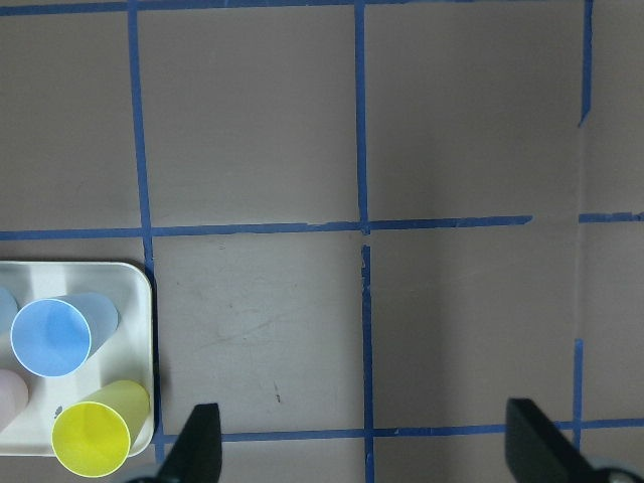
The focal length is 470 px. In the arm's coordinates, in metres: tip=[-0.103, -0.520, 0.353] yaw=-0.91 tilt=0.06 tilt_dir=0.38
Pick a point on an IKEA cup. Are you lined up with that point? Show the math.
IKEA cup: at (56, 331)
Where the gripper would land: (333, 278)
Gap right in the picture ≈ -0.290 m
Gap up in the picture ≈ -0.044 m
Picture right, in the arm's axes = (cos(yaw), sin(yaw)) = (cos(-0.91), sin(-0.91)) = (0.614, -0.790)
Picture up, in the arm's axes = (-sin(yaw), cos(yaw)) = (0.790, 0.614)
Move = gap right · picture right + gap up · picture up = -0.290 · (0.614, -0.790) + (-0.044) · (0.790, 0.614) = (-0.213, 0.202) m
Target = tip + move = (-0.103, -0.520) + (-0.213, 0.202) = (-0.316, -0.318) m
Length of the move = √((-0.213)² + 0.202²) = 0.294 m
Lined up (within 0.02 m)? 0.294 ≥ 0.02, so no
